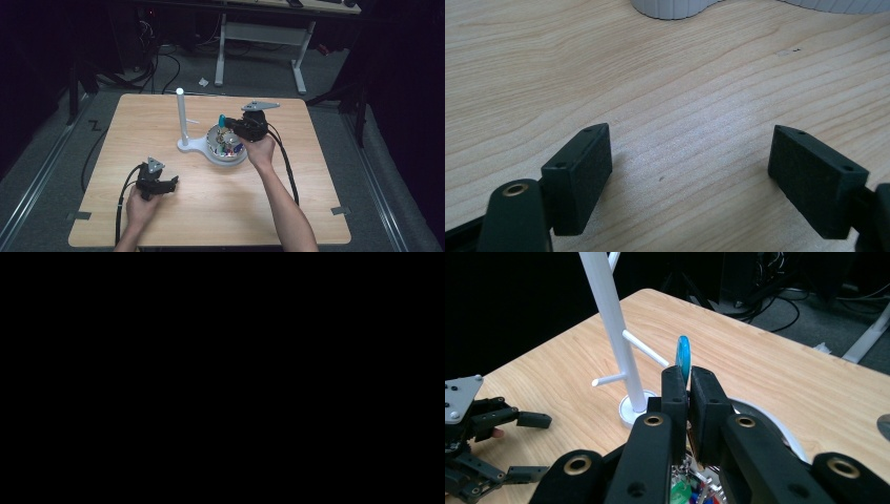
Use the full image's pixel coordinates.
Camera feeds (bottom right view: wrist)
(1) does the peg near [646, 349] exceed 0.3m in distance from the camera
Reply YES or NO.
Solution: NO
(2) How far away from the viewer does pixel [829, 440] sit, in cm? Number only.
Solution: 26.0
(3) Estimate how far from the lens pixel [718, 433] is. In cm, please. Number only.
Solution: 8.1
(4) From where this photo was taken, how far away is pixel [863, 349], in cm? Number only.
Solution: 118.7
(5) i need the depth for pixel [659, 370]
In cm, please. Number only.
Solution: 37.7
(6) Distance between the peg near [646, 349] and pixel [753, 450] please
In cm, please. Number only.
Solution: 17.2
